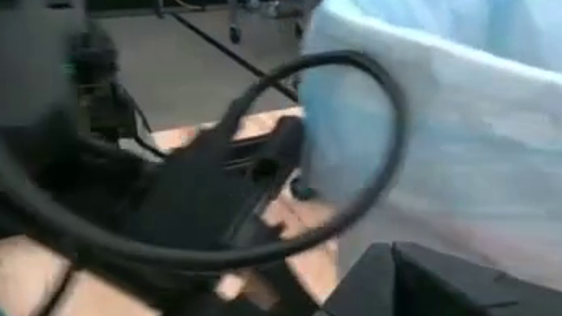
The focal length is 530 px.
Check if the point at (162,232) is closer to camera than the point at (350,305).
no
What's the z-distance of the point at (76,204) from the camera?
24.2 centimeters
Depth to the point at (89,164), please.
25.1 centimeters
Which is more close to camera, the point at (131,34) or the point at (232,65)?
the point at (232,65)
